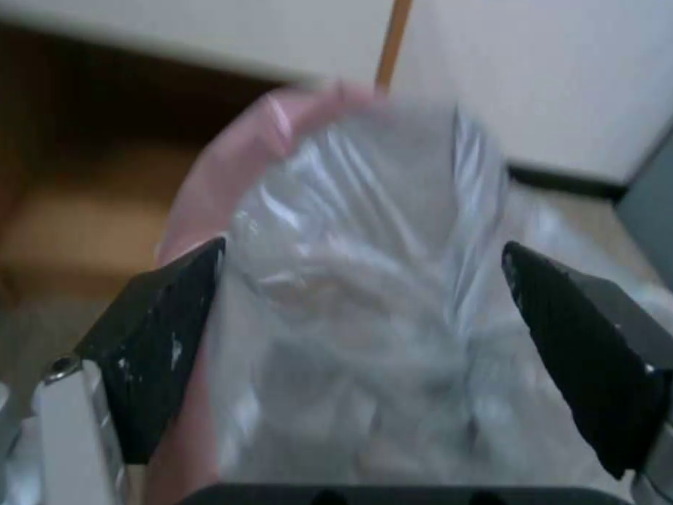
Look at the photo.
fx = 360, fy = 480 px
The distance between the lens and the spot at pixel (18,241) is 0.418 metres.
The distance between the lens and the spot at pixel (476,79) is 0.684 metres.
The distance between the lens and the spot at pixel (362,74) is 0.311 metres.
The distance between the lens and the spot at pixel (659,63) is 0.707 metres.
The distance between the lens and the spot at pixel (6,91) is 0.400 metres.
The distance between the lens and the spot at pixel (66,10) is 0.253 metres.
